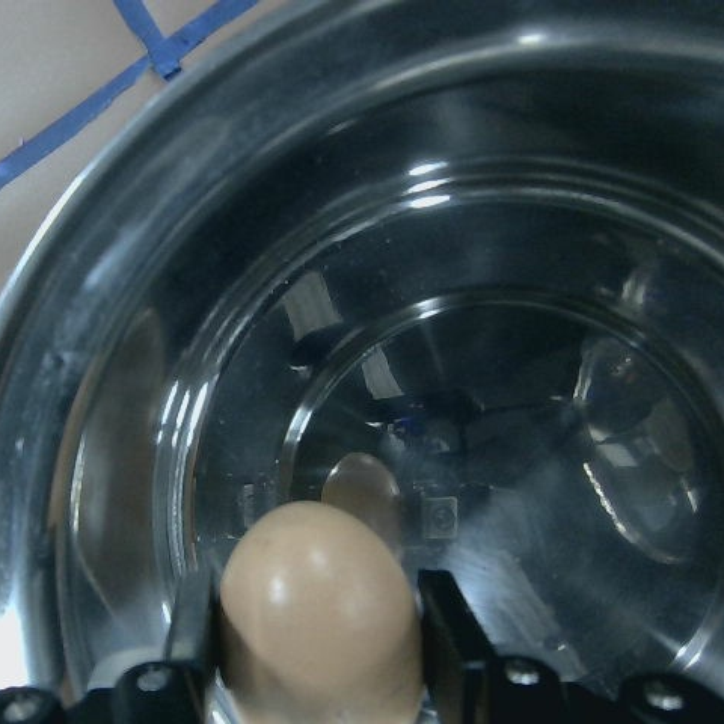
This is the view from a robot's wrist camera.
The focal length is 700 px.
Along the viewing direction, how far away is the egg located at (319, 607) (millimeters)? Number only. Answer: 133
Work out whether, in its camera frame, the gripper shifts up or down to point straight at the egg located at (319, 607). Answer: up
